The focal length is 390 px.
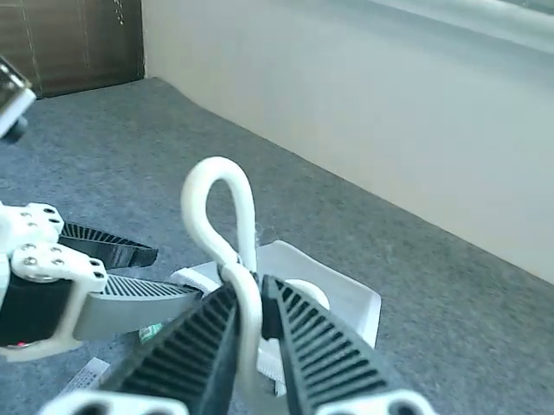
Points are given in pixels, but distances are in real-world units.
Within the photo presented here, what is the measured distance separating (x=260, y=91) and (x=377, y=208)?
0.886 feet

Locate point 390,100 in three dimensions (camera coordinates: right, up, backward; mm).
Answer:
(136, 142, -517)

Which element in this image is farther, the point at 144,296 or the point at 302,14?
the point at 302,14

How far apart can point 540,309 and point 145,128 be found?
23.06 inches

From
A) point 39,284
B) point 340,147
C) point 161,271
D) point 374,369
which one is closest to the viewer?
point 374,369

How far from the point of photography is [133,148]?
56.1 centimetres

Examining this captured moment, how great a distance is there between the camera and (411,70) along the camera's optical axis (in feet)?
1.594

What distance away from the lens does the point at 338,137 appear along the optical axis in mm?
581

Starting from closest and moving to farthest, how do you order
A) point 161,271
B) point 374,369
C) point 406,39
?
1. point 374,369
2. point 161,271
3. point 406,39

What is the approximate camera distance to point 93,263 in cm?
19.6

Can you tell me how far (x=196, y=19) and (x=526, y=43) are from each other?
48.8cm

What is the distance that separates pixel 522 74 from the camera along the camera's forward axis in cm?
42.1

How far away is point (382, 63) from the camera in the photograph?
1.647 feet

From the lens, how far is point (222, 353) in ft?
0.308

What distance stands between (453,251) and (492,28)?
25.5 cm

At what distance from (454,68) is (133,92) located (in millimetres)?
551

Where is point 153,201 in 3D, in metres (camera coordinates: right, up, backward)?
(-0.160, 0.007, -0.467)

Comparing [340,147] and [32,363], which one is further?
[340,147]

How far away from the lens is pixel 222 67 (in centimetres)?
65.9

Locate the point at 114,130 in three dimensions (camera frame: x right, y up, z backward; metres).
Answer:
(-0.264, 0.119, -0.596)

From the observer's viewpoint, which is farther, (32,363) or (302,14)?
(302,14)

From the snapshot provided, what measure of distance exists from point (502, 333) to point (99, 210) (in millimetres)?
448

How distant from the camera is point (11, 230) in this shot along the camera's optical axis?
0.177 meters
